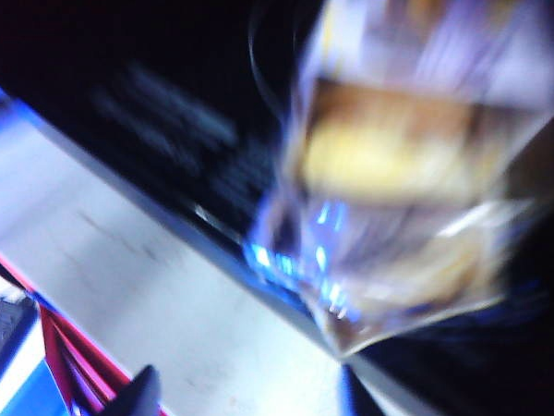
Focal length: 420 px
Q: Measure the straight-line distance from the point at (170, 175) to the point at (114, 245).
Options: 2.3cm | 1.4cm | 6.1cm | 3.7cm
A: 6.1cm
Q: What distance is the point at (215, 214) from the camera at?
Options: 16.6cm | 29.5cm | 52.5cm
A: 16.6cm
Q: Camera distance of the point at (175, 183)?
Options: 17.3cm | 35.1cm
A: 17.3cm
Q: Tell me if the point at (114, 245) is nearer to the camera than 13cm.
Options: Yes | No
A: No
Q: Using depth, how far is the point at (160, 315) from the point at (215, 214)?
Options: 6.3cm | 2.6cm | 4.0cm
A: 6.3cm
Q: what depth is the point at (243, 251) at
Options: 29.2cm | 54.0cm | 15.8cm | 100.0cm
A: 15.8cm
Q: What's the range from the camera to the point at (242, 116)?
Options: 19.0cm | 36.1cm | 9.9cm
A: 19.0cm
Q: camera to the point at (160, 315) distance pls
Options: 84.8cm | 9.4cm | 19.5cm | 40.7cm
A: 19.5cm
